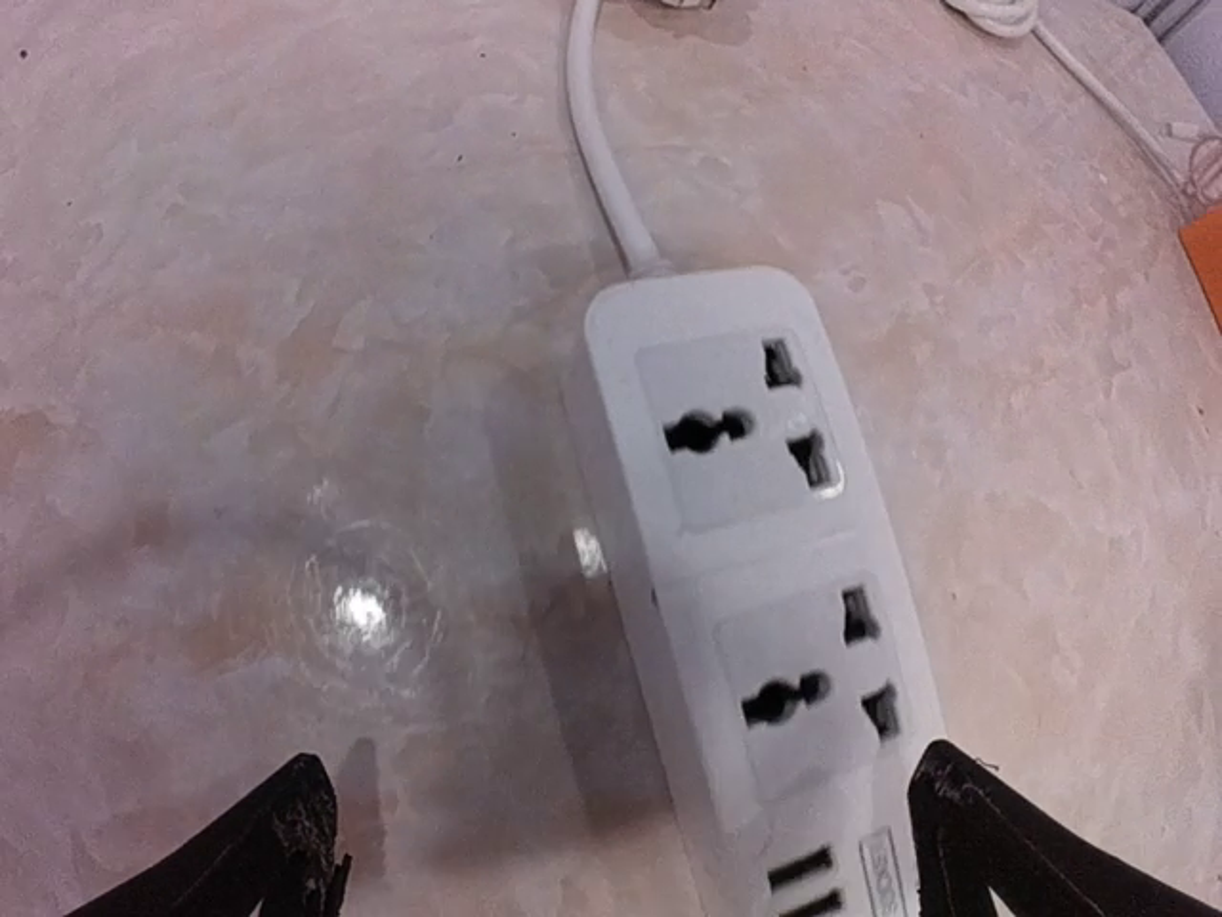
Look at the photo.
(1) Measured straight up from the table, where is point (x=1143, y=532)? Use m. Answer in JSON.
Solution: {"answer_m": 0.000}
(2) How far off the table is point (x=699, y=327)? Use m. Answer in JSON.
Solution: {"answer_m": 0.031}
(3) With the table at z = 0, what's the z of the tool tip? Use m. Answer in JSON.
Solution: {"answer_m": 0.036}
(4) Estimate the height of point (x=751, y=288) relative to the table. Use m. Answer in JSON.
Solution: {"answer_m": 0.031}
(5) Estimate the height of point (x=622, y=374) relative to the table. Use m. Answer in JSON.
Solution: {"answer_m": 0.030}
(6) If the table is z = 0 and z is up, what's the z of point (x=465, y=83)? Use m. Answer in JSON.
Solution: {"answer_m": 0.000}
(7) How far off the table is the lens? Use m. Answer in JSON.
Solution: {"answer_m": 0.137}
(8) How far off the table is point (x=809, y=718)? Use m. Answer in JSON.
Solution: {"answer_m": 0.030}
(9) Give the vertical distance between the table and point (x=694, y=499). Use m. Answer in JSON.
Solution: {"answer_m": 0.030}
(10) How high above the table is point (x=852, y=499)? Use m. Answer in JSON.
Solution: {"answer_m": 0.031}
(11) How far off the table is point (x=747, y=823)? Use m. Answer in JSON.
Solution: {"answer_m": 0.030}
